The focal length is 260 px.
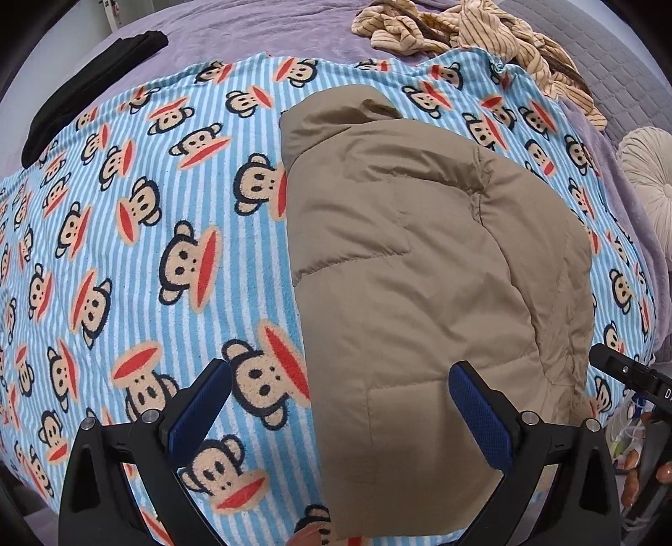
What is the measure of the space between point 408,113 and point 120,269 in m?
0.433

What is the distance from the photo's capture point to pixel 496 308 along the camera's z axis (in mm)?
132

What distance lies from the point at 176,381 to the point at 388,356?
0.607 feet

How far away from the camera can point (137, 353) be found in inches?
7.31

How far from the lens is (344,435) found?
0.127m

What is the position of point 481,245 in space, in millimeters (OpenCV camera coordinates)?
(86, -25, 138)

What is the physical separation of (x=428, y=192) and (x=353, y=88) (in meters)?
0.121

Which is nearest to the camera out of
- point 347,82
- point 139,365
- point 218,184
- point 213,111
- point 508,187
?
point 508,187

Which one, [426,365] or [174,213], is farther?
[174,213]

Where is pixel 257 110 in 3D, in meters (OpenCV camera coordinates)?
(-0.112, -0.242, 0.282)

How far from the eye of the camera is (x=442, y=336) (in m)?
0.127

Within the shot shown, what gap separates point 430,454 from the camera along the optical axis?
0.375ft

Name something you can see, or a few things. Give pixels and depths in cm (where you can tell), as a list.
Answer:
- purple bedspread (261,33)
- monkey-print blanket (147,251): 21.4 cm

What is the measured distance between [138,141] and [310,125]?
28.7 centimetres

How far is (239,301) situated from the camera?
0.215m

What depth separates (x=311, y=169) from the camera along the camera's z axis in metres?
0.168

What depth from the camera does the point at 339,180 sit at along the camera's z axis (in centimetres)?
15.6

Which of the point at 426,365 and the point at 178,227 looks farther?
the point at 178,227
